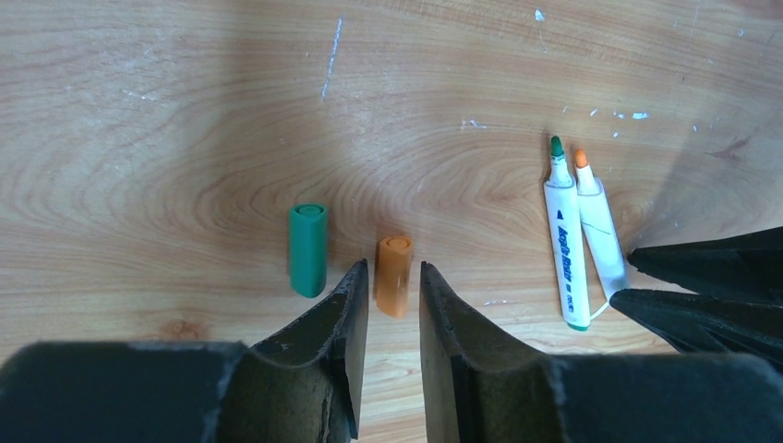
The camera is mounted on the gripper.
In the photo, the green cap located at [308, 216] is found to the left of the gripper.
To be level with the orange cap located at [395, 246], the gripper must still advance 0.2 inches.
